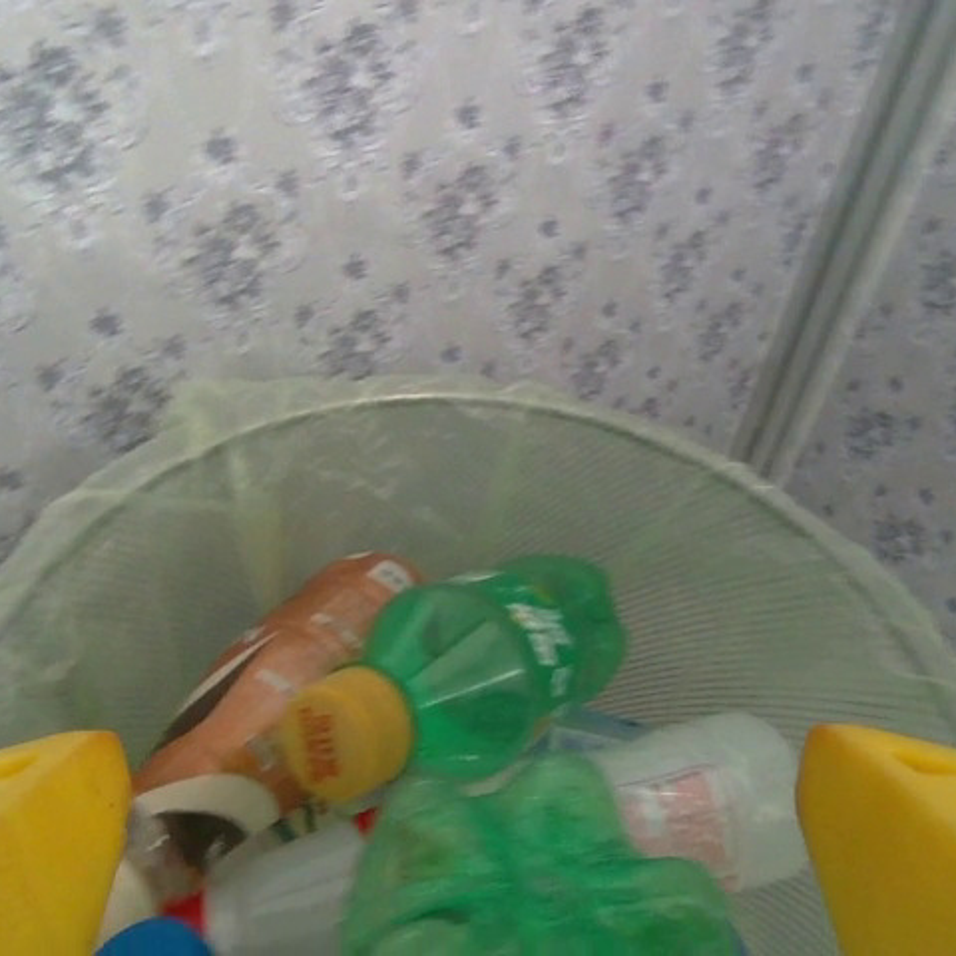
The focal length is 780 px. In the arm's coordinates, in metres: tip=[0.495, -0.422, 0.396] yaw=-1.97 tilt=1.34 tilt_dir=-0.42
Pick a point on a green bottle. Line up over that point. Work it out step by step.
Green bottle: at (475, 658)
Going straight down, the gripper lands at: (440, 894)
Error right in the picture ≈ 0.012 m
Error up in the picture ≈ 0.091 m
Picture right, in the arm's axes = (cos(yaw), sin(yaw)) = (cos(-1.97), sin(-1.97)) = (-0.389, -0.921)
Picture up, in the arm's axes = (-sin(yaw), cos(yaw)) = (0.921, -0.389)
Move = error right * picture right + error up * picture up = 0.012 * (-0.389, -0.921) + 0.091 * (0.921, -0.389) = (0.079, -0.046) m
Target = tip + move = (0.495, -0.422) + (0.079, -0.046) = (0.574, -0.468) m
Length of the move = sqrt(0.079^2 + (-0.046)^2) = 0.091 m
Lined up before moving (within 0.02 m)? 0.091 >= 0.02, so no
